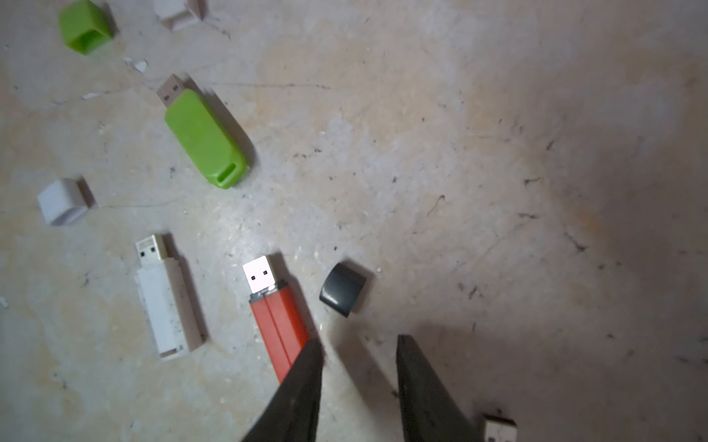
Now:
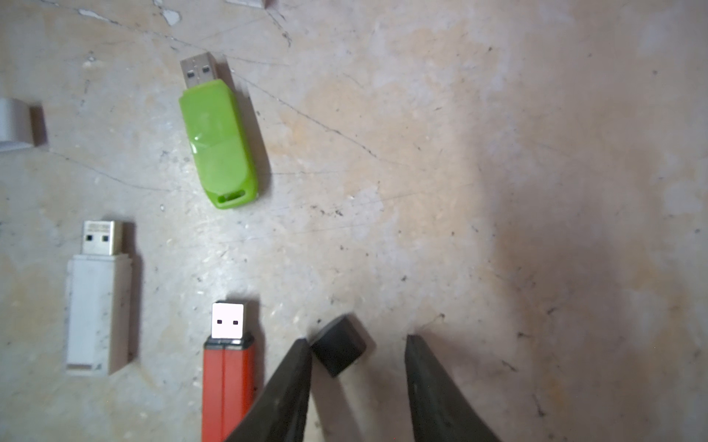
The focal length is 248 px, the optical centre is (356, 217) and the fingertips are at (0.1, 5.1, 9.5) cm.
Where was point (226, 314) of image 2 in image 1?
[256, 269]
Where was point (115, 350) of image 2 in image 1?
[189, 332]
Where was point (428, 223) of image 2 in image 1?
[397, 121]
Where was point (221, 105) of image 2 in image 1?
[194, 107]
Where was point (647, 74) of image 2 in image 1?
out of view
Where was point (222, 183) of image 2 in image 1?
[216, 166]
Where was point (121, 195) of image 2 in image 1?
[154, 216]
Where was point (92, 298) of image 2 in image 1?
[158, 297]
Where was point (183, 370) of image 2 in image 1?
[244, 333]
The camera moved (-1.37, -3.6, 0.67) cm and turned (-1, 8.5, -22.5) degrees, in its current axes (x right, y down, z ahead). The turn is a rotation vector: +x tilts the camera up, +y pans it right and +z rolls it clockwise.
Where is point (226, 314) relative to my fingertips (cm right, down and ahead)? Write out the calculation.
In image 1: (256, 269)
Lens distortion: small
Corrected for the turn = (256, 269) rotated by (1, -8.5, 22.5) degrees = (198, 216)
Parallax in y = 216 − 314 = -98 px
Pixels from centre = 216 − 217 = -1 px
Depth = (focal length × move down − pixels from centre × move ahead) / parallax = (248 × (-3.6) − (-1) × 0.67) / (-98) = (-892.8 − (-0.67)) / (-98) = -892.13 / (-98) = 9.1 cm
Right of the camera ≈ -4.8 cm
Down from the camera ≈ 3.3 cm
Offset = (right, down, depth) − fingertips = (-4.8, 3.3, 9.1) − (0.1, 5.1, 9.5) = (-4.9, -1.8, -0.4) cm
Is that point where the fingertips would close? maybe
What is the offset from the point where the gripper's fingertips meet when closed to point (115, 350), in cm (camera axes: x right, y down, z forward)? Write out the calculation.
In image 1: (189, 332)
Lens distortion: small
Corrected for the turn = (189, 332) rotated by (1, -8.5, 22.5) degrees = (94, 253)
Parallax in y = 253 − 350 = -97 px
Pixels from centre = 253 − 217 = 36 px
Depth = (focal length × move down − pixels from centre × move ahead) / parallax = (248 × (-3.6) − 36 × 0.67) / (-97) = (-892.8 − 24.12) / (-97) = -916.92 / (-97) = 9.5 cm
Right of the camera ≈ -9.2 cm
Down from the camera ≈ 4.8 cm
Offset = (right, down, depth) − fingertips = (-9.2, 4.8, 9.5) − (0.1, 5.1, 9.5) = (-9.3, -0.3, 0.0) cm
Is that point where the fingertips would close? no
